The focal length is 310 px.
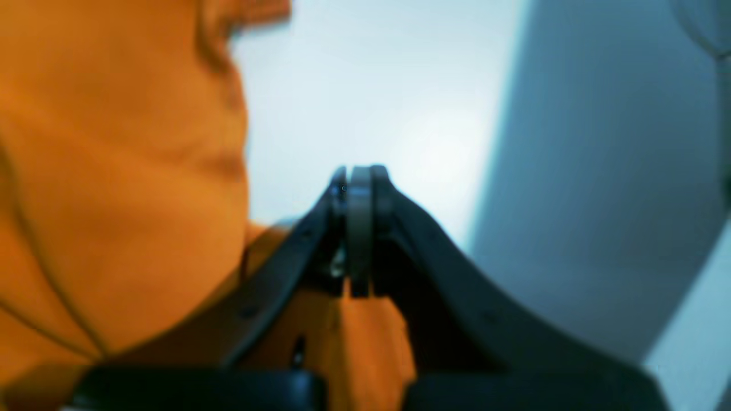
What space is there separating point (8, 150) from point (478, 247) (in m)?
0.211

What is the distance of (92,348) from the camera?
0.402 feet

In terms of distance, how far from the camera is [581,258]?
180mm

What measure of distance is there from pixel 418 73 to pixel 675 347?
22.9cm

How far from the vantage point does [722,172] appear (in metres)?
0.214

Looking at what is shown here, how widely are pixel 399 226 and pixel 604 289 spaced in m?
0.167

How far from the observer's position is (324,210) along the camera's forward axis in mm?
93

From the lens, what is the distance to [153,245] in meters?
0.131

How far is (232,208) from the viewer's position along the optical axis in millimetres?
140

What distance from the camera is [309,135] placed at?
0.152 metres

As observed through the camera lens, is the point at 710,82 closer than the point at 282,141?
No

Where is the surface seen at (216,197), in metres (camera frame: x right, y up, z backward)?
(-0.066, 0.004, -0.139)

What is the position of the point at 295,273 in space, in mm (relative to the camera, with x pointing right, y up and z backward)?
(-16, -15, -70)

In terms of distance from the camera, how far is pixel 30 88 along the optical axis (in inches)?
5.06

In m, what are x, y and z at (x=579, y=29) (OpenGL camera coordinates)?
(0.134, 0.111, -0.195)

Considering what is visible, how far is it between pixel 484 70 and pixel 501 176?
0.061 meters

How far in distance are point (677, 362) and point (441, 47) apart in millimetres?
238

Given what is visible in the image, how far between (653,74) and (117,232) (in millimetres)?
321

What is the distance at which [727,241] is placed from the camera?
20.9 cm
